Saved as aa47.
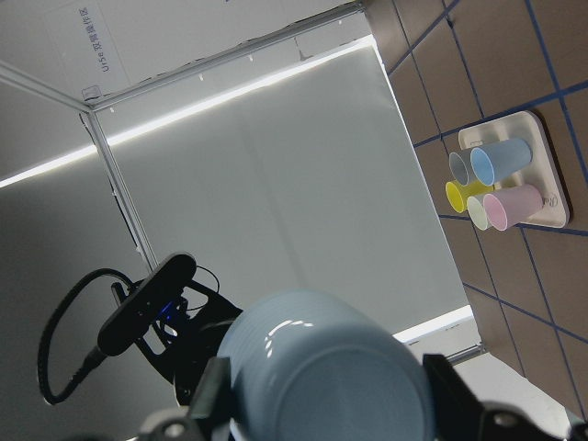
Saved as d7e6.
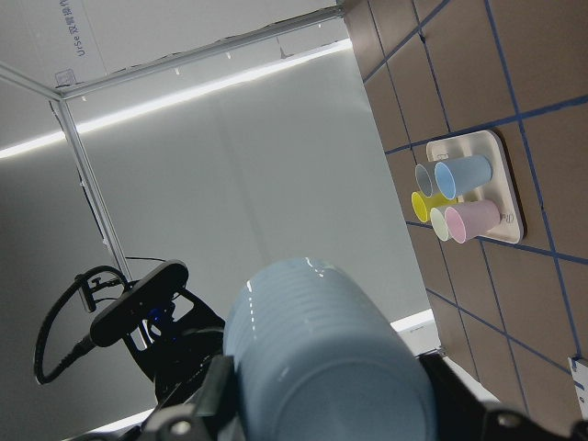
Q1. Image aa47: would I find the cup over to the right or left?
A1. right

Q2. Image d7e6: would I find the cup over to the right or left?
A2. right

